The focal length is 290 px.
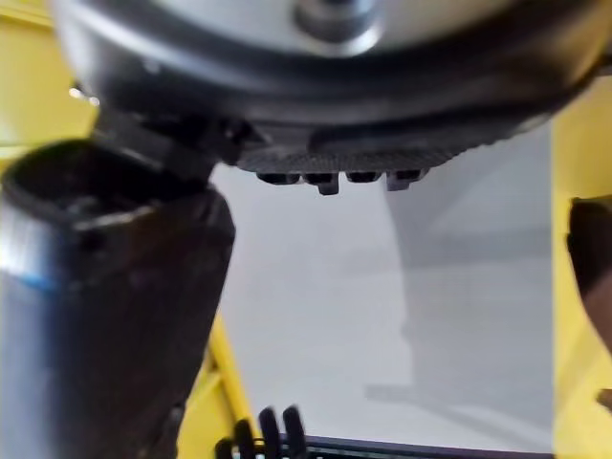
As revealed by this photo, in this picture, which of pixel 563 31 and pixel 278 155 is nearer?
pixel 563 31

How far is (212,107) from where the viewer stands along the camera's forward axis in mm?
55

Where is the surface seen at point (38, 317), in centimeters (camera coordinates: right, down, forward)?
(-3.6, 1.1, 3.8)

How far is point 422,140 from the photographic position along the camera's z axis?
65 mm

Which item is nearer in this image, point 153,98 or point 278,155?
point 153,98

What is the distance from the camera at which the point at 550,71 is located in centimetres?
5.0

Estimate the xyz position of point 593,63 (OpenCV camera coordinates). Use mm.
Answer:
(50, -31, 50)

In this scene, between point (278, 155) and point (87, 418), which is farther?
point (278, 155)

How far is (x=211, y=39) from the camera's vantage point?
0.155 ft

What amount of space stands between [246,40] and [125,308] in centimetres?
4.7

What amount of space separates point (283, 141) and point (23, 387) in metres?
0.063

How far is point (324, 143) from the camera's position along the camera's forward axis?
6.7 cm

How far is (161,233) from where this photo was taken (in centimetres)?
4.9

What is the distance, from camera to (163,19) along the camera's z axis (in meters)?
0.045

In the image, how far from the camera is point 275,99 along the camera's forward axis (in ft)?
0.176

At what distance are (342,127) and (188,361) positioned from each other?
0.065 meters

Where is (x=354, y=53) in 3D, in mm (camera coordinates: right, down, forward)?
(7, -30, 48)

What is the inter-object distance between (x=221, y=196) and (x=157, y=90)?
24 millimetres

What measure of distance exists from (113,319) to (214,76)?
0.043 m

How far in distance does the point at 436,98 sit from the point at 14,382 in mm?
83

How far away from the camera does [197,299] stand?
2.45 inches
